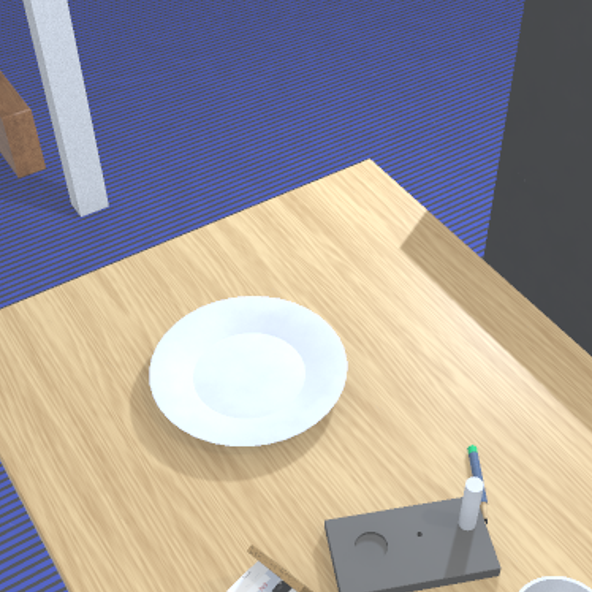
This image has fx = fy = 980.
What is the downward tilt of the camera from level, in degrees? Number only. 45
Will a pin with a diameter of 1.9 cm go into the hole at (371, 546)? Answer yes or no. Yes
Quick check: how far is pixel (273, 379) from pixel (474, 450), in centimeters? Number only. 24.0
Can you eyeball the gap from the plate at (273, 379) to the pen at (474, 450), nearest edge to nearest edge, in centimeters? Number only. 14.9
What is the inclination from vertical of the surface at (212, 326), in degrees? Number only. 73
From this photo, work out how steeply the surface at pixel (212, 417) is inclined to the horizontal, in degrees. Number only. 17
